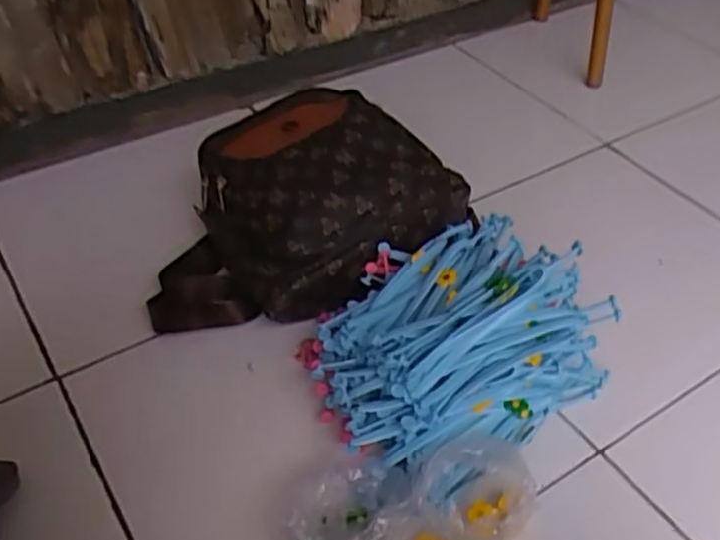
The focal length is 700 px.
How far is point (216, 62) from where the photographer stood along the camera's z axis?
108.4cm

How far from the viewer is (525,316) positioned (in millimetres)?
602

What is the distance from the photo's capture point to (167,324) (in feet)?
2.59

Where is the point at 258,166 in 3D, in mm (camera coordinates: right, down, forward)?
(-102, -106, 774)

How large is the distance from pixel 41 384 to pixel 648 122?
0.89m

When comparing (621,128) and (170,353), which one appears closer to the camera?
(170,353)

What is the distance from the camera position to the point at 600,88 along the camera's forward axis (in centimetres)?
109.6

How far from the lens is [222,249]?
82.3 centimetres

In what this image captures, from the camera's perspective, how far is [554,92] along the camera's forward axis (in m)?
1.09

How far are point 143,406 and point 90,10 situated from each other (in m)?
0.52

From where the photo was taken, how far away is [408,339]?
610 millimetres

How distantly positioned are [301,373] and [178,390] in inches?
4.94

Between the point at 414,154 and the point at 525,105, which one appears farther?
the point at 525,105

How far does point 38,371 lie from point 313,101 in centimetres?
41.1

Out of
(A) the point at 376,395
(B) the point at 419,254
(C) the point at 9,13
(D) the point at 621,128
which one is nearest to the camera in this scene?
(A) the point at 376,395

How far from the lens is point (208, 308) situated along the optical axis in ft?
2.54

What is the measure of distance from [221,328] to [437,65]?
2.105 ft

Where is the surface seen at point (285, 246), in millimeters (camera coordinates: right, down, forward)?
(-71, -22, 728)

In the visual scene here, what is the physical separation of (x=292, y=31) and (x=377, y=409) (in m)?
0.70

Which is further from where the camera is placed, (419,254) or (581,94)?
(581,94)

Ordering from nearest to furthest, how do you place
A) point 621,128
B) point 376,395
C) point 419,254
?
point 376,395 → point 419,254 → point 621,128

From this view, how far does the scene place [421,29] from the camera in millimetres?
1180

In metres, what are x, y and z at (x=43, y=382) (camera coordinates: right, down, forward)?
(-0.316, 0.117, 0.760)
